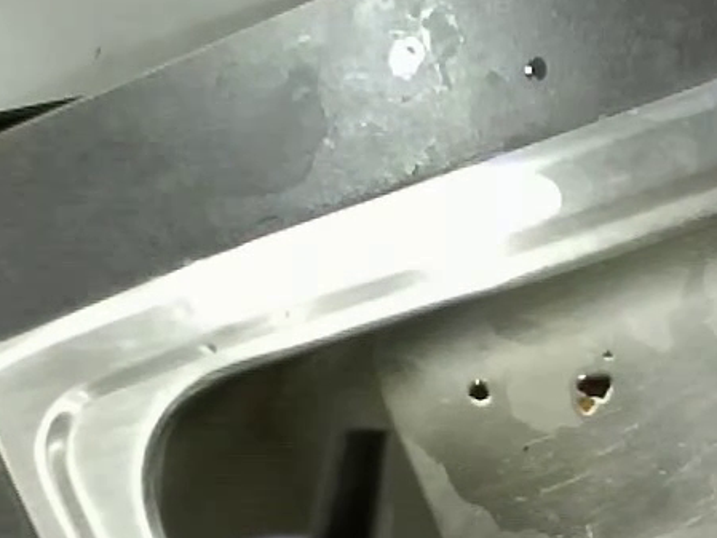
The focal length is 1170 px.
Judging by eye, the spot at pixel (x=189, y=168) is 35.3 centimeters from the camera.
How much farther the spot at pixel (x=518, y=339) is than the spot at pixel (x=534, y=16) from the camera: 15.8 centimeters.
In this image, the depth of the spot at pixel (x=152, y=275) is roughly 36.5 centimeters.
